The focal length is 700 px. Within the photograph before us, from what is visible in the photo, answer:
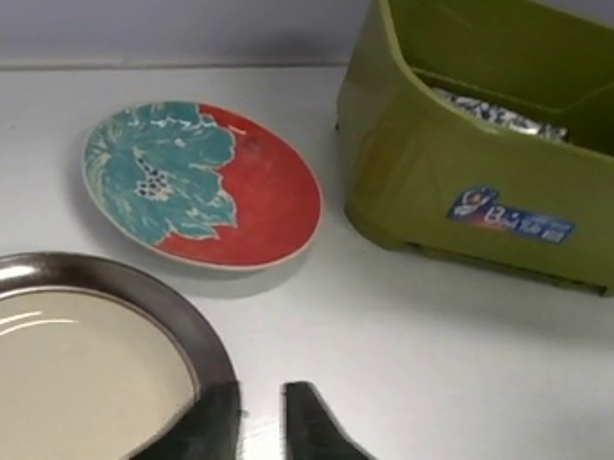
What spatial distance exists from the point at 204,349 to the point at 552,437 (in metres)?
0.302

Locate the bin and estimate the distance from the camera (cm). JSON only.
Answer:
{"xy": [548, 217], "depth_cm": 63.1}

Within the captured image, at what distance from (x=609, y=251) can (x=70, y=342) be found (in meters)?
0.489

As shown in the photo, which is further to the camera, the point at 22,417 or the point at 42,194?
the point at 42,194

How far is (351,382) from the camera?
0.539 meters

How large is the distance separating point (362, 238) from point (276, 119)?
0.593ft

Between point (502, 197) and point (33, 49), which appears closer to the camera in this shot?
point (502, 197)

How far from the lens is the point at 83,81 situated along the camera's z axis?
0.699 meters

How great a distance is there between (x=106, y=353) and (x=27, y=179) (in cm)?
18.7

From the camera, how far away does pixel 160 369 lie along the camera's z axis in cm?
47.8

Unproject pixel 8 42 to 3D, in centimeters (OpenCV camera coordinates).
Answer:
(-28.5, -17.8, 68.0)

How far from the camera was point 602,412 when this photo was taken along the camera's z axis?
24.12 inches

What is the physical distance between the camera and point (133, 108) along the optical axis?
651 millimetres

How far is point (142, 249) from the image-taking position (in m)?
0.562

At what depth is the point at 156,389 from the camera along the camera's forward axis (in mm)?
467

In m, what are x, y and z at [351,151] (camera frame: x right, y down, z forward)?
(0.042, -0.072, 0.676)

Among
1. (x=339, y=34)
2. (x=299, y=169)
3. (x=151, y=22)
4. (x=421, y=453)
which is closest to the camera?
(x=421, y=453)

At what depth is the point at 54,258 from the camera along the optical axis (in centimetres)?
49.3
